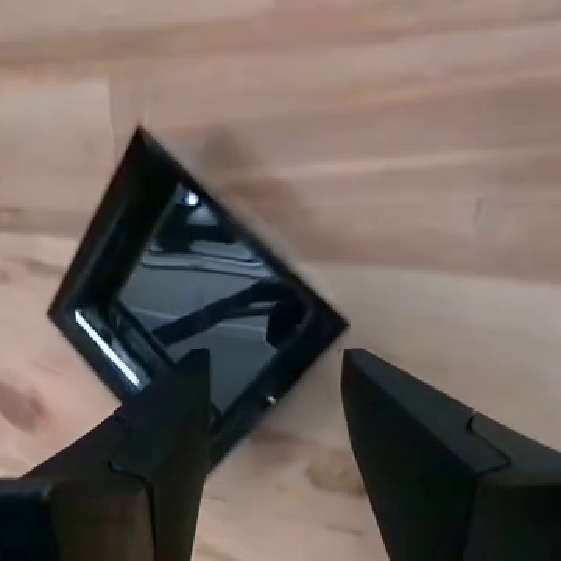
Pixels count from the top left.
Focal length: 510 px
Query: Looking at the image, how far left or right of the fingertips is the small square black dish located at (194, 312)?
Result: Left: 2.1 centimetres
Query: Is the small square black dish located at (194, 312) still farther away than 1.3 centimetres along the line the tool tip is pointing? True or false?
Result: True
